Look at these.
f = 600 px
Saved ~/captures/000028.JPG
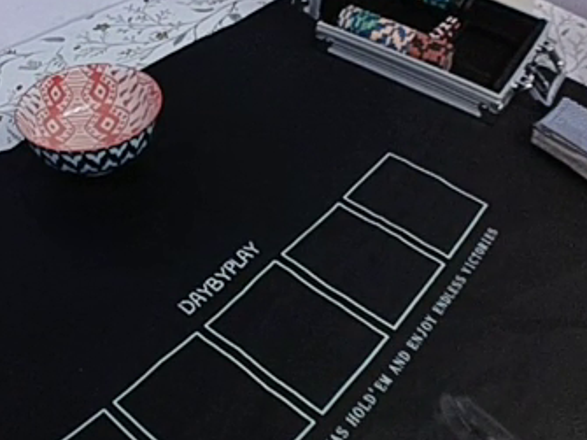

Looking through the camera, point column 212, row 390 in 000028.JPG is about 34.6 cm away.
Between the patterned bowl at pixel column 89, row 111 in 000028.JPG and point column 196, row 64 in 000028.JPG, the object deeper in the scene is point column 196, row 64 in 000028.JPG.
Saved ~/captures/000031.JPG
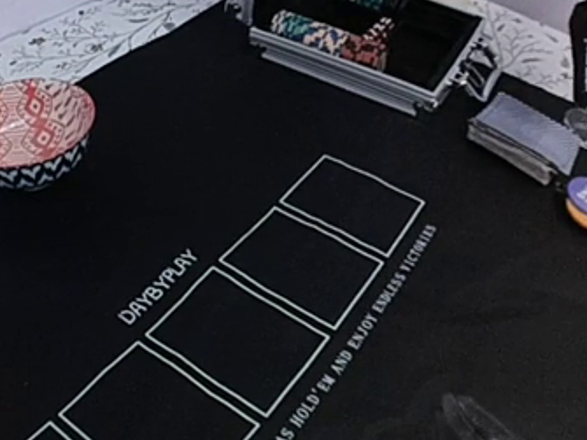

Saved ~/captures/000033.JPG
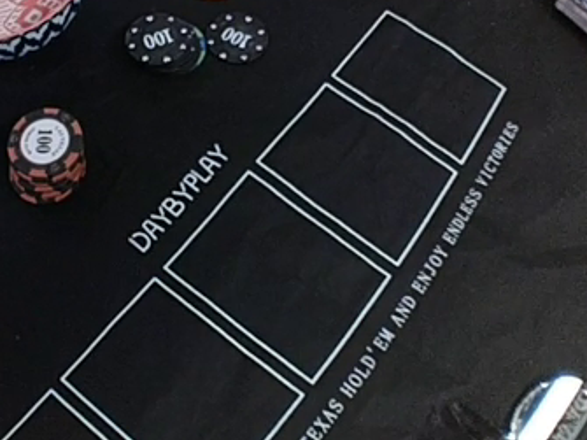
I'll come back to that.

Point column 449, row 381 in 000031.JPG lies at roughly 37.0 cm from the camera.
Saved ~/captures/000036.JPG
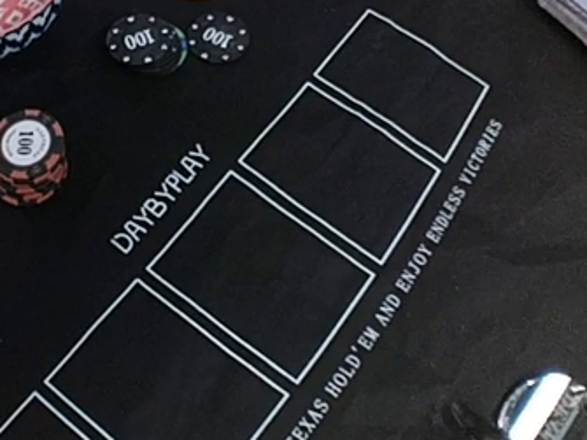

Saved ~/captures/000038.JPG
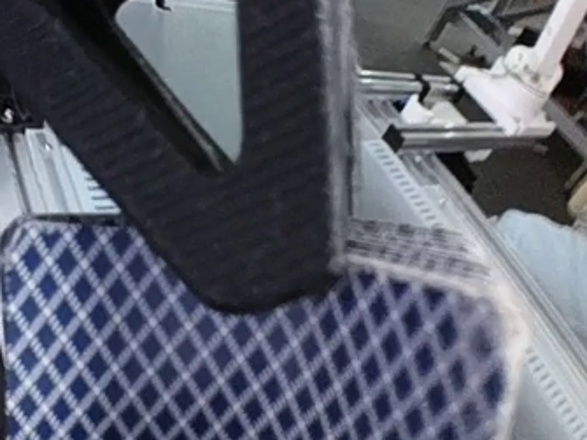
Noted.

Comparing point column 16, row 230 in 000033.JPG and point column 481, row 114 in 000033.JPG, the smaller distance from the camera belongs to point column 16, row 230 in 000033.JPG.
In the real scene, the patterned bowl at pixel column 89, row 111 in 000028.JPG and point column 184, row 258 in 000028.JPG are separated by 17.1 cm, point to point.
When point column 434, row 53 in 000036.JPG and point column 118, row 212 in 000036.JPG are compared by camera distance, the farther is point column 434, row 53 in 000036.JPG.
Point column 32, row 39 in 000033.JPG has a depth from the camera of 28.8 cm.
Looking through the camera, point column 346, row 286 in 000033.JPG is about 30.9 cm away.
